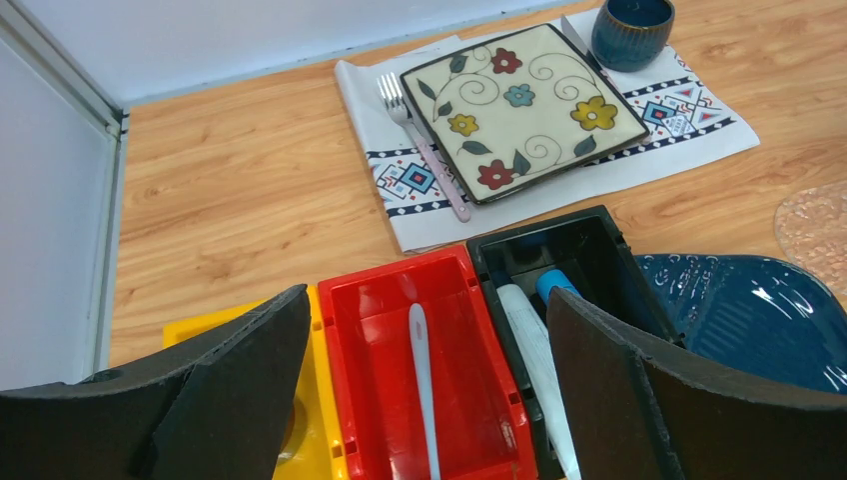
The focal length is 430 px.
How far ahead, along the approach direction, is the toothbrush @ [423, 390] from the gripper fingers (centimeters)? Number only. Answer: 4.3
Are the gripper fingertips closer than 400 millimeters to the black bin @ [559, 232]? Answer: yes
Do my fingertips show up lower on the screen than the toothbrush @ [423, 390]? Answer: no
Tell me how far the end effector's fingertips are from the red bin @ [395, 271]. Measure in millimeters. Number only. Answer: 192
